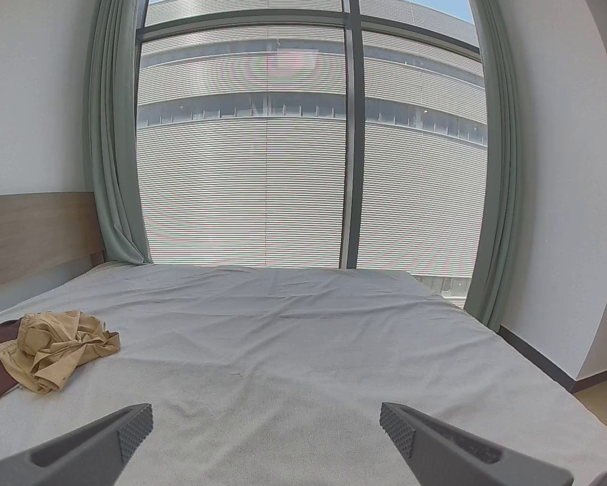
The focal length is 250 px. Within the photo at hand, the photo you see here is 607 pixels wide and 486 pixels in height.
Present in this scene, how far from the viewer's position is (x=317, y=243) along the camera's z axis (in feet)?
5.321

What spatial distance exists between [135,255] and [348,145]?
147.5 cm

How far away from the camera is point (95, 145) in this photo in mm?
1137

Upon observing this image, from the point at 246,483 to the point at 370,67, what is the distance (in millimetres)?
1915

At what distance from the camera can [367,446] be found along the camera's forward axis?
1.031ft

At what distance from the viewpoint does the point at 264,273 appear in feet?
4.319

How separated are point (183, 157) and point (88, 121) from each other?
26.72 inches

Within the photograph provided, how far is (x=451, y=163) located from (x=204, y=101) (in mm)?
1599

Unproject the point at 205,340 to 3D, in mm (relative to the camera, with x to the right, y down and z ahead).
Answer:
(-262, 261, 598)

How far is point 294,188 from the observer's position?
1.555 meters

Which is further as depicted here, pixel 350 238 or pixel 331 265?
pixel 331 265

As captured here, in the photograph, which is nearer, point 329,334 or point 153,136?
point 329,334

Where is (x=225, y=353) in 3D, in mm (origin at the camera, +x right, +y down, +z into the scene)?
(-190, 271, 551)

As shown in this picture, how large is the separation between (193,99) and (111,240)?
3.369 feet

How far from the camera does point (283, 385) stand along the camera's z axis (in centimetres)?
45.6

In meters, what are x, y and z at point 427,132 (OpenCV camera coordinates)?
(0.790, -0.704, 1.471)

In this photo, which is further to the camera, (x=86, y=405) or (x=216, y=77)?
(x=216, y=77)

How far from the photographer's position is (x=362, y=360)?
0.569 m

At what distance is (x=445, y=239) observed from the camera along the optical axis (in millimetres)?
1561

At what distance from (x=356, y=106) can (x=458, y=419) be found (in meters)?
1.516

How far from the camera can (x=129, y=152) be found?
1.228 m

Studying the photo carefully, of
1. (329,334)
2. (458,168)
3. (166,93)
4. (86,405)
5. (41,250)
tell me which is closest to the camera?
(86,405)

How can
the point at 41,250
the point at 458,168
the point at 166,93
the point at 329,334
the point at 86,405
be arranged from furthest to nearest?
the point at 458,168 > the point at 166,93 > the point at 41,250 > the point at 329,334 > the point at 86,405
